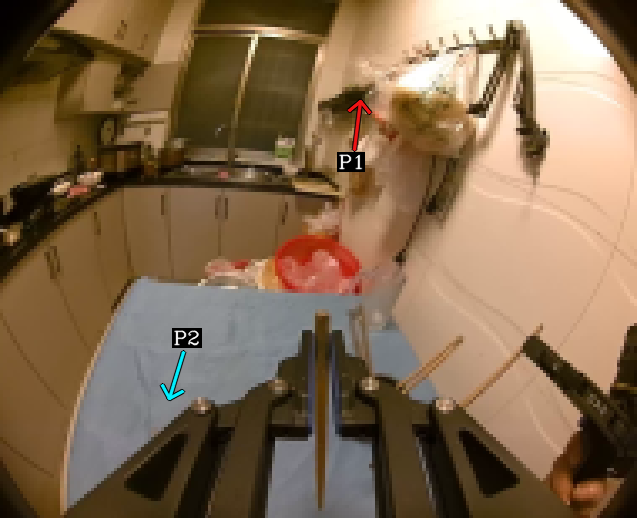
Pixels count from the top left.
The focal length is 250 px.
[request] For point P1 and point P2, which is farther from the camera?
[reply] point P1
